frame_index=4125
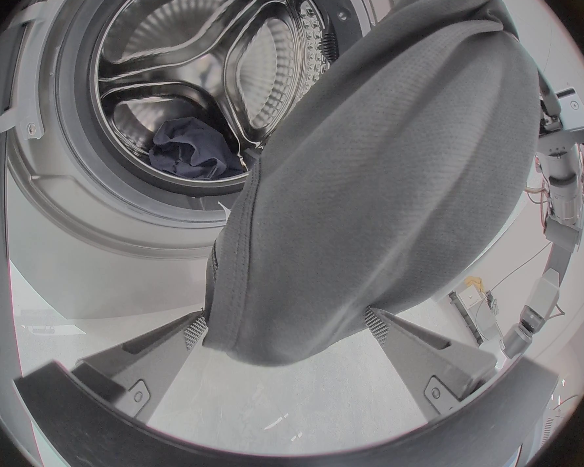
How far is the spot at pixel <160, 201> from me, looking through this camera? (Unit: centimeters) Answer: 15.2 centimetres
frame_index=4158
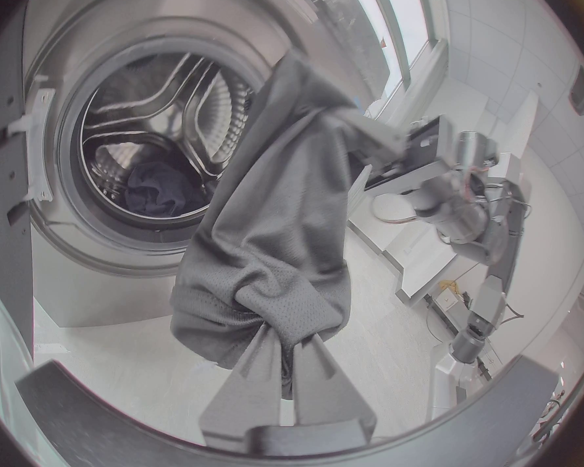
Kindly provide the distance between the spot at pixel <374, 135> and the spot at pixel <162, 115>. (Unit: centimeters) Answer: 46.3 centimetres
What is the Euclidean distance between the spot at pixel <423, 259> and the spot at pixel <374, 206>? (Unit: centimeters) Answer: 96.1 centimetres
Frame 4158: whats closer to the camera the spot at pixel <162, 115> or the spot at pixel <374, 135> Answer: the spot at pixel <374, 135>
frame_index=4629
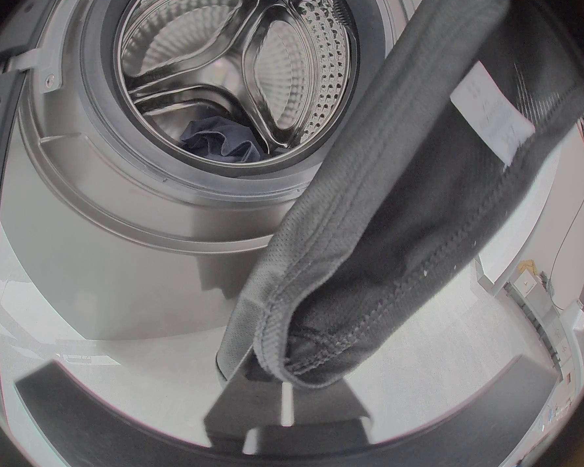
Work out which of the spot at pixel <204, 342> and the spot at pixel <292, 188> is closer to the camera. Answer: the spot at pixel <292, 188>
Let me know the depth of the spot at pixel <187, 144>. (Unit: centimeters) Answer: 23.3 centimetres
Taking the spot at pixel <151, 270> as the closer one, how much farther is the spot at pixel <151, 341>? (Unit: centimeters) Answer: 7.6 centimetres
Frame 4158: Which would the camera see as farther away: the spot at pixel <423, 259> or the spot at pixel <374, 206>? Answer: the spot at pixel <374, 206>
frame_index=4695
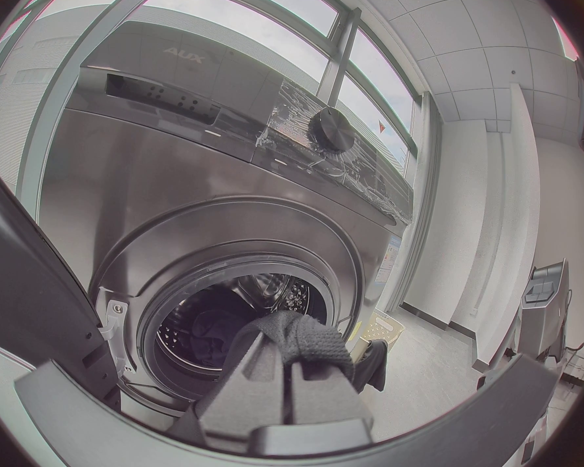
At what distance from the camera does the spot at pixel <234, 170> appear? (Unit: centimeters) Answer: 15.2 centimetres
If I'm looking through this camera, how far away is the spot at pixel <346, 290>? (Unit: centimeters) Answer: 30.2 centimetres
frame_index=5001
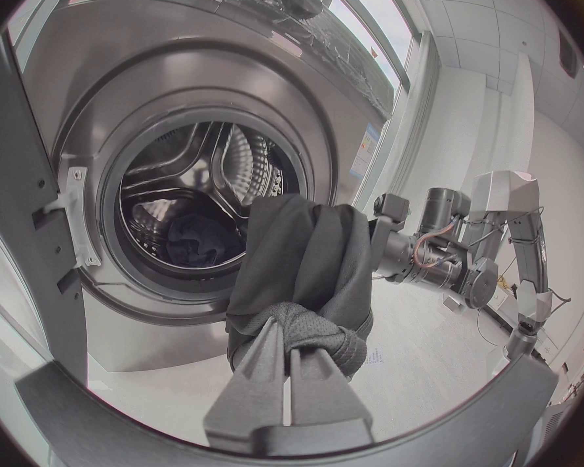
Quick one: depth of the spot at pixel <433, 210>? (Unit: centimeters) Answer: 17.2 centimetres
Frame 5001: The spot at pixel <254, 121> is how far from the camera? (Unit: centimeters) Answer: 17.7 centimetres
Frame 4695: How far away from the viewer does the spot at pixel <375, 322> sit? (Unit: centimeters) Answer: 83.3 centimetres
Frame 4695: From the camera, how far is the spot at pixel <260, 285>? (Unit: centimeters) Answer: 55.1 centimetres
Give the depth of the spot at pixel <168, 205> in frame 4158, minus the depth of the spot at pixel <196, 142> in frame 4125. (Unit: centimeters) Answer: 6.0 centimetres
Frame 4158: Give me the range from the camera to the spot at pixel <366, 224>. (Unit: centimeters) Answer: 234.7 centimetres
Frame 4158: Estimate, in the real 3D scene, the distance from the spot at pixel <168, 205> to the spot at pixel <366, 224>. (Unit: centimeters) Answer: 243.2 centimetres
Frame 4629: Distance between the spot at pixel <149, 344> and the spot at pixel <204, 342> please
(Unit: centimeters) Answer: 11.3 centimetres
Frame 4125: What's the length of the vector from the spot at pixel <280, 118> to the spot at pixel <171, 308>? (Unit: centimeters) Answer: 58.5 centimetres
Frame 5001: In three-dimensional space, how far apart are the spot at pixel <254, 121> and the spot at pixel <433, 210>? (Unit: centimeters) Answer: 24.2 centimetres
